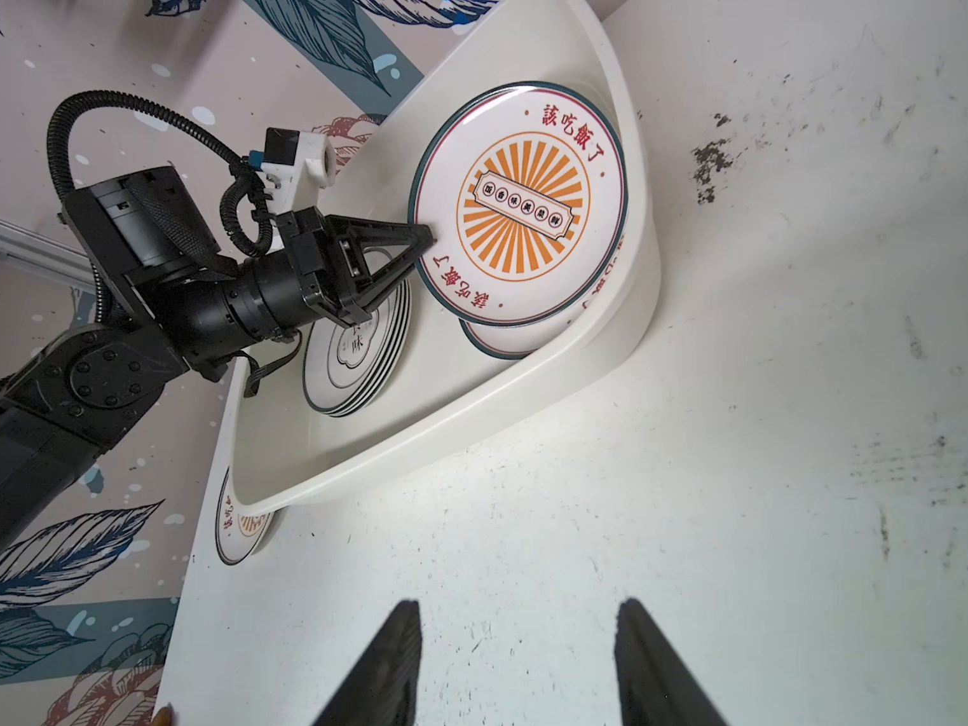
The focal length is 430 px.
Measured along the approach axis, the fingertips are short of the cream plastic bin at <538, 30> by 372 millimetres.
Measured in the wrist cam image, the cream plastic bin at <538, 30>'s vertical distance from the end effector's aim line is 166 millimetres up.
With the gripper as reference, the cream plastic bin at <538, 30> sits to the right.
